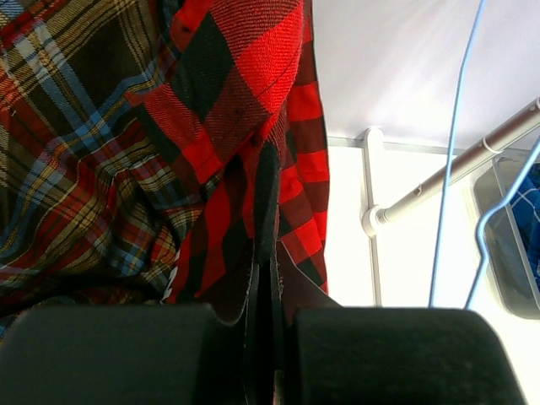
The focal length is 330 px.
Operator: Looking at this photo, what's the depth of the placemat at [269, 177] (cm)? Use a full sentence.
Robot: I can't see the placemat here.
